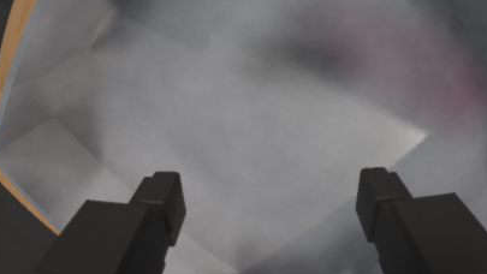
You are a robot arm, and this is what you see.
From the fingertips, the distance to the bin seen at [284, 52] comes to ten centimetres.
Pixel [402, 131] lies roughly twelve centimetres from the fingertips.
